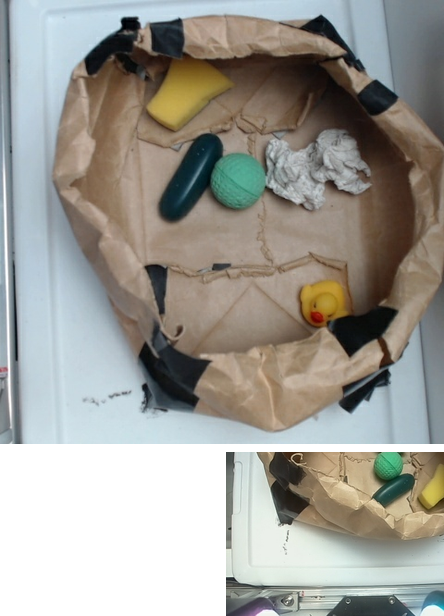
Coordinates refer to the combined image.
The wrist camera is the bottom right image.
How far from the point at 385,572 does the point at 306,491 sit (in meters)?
0.151

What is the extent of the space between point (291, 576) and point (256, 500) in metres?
0.119

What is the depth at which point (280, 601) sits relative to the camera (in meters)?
0.258

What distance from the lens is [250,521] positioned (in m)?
0.275

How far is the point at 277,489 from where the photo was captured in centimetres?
22.7

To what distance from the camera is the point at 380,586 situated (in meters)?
0.255

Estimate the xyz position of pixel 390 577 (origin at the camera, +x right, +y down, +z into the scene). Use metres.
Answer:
(0.075, 0.058, 0.253)

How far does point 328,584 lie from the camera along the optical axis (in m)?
0.258

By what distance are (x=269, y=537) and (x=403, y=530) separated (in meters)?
0.186

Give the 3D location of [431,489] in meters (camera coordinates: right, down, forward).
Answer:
(0.128, -0.060, 0.247)

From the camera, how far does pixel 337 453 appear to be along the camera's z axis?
29.2cm

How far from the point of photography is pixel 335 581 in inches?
10.13

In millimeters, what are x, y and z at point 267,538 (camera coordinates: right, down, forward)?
(-94, 7, 270)

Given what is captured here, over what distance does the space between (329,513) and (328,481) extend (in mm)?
30

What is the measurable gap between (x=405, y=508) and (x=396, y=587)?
112 mm

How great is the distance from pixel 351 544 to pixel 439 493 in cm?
13.5

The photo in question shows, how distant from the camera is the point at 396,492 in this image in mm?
261

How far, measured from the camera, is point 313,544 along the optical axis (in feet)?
0.871
